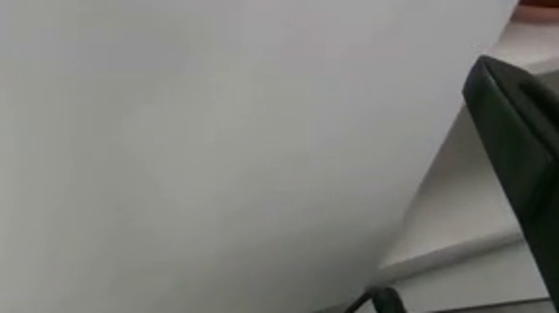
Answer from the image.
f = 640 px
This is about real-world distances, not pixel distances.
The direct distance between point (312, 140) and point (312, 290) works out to 24.7 centimeters.
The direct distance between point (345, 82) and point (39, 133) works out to 19.1 centimeters.
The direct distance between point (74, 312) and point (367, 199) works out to 25.0 centimeters.
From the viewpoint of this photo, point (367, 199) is 53.8 centimeters away.
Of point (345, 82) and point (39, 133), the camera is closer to point (39, 133).
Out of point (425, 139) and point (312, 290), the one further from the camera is point (312, 290).
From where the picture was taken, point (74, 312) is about 47.7 centimeters away.
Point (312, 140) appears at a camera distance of 44.0 centimeters.
